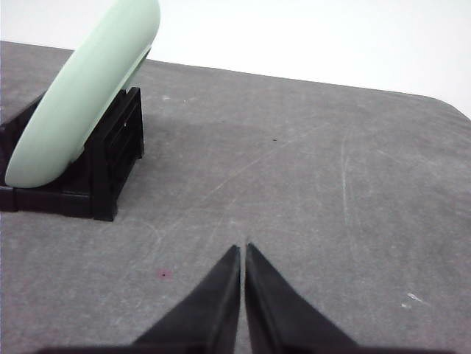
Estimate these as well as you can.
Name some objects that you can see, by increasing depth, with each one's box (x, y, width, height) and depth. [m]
- light green plate: [5, 0, 155, 188], 0.209 m
- black rack: [0, 88, 144, 133], 0.273 m

